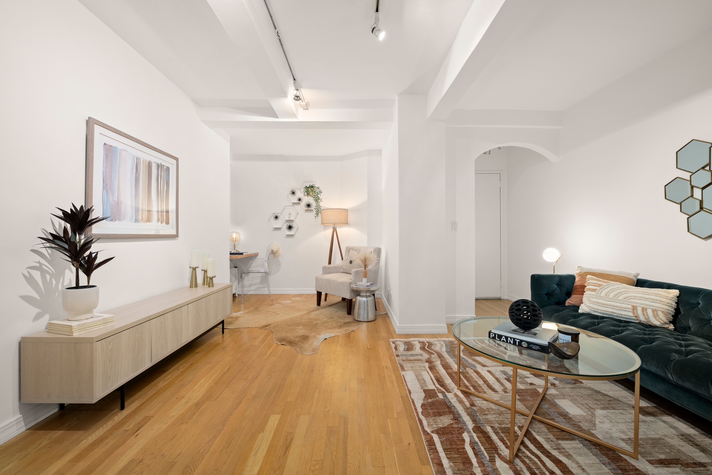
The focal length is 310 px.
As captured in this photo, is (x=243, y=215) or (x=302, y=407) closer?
(x=302, y=407)

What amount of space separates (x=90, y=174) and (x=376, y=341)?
2.79 metres

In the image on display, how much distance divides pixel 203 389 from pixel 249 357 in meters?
0.59

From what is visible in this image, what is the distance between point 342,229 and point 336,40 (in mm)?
3718

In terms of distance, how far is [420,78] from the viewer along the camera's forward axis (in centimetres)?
314

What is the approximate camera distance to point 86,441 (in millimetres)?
1668

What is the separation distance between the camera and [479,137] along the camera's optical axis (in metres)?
3.97

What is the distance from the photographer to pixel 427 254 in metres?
3.51

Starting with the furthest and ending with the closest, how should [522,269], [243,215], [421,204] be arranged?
1. [243,215]
2. [522,269]
3. [421,204]

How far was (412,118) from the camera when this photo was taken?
3.48 meters

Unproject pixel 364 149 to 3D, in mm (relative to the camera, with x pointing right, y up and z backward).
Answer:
(146, 1579, -5543)

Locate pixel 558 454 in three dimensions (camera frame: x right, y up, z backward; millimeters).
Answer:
(1000, -1073, -1533)

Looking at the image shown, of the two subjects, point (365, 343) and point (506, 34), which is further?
point (365, 343)

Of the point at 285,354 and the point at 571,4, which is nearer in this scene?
the point at 571,4

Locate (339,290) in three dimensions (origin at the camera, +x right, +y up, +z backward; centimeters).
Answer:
(-23, -76, -446)

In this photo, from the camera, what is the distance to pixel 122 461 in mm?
1515

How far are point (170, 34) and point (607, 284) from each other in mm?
4260

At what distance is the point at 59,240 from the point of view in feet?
5.85

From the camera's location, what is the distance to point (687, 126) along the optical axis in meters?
2.53

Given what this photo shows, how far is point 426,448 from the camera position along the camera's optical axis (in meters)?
1.61

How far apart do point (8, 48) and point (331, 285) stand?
147 inches

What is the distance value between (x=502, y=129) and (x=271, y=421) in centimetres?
404

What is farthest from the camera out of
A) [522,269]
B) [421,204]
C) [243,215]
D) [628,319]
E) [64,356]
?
[243,215]
